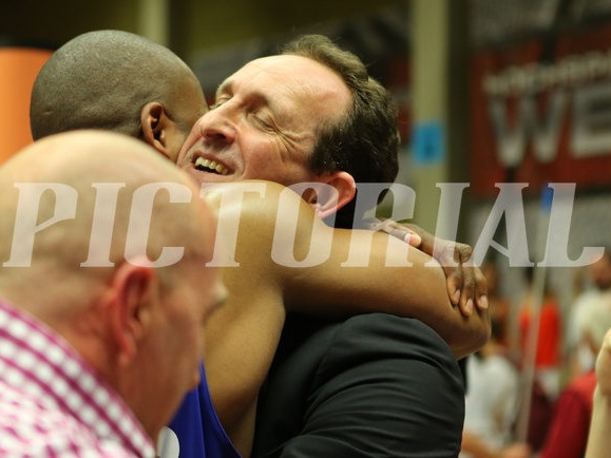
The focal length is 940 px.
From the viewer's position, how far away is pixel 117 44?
1.92 metres

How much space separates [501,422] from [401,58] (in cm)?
371

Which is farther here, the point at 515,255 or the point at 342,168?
the point at 515,255

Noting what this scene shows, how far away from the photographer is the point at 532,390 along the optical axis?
18.7 feet

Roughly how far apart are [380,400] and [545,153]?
632 centimetres

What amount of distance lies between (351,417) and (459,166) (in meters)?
6.14

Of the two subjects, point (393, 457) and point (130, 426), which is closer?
point (130, 426)

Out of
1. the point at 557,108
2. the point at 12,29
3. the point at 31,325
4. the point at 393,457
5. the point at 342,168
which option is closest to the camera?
the point at 31,325

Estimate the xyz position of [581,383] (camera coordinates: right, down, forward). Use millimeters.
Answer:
(984, 550, 3358)

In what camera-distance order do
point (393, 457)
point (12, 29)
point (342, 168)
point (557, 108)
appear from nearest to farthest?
point (393, 457) → point (342, 168) → point (557, 108) → point (12, 29)

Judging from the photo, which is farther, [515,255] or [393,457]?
[515,255]

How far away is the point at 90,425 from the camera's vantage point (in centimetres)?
84

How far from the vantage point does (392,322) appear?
1572mm

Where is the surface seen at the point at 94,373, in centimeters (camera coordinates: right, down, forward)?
(-19, 13, 87)

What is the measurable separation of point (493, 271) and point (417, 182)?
3.42ft

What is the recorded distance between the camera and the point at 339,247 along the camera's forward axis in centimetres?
158

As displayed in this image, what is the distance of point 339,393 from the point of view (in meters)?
1.50

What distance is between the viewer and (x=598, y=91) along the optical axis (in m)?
7.18

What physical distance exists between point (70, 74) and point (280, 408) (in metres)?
0.80

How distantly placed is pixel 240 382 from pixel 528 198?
6.29 metres

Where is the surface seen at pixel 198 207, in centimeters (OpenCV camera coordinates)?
(-11, -2, 99)

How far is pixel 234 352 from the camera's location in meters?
1.45

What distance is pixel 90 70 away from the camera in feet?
6.16
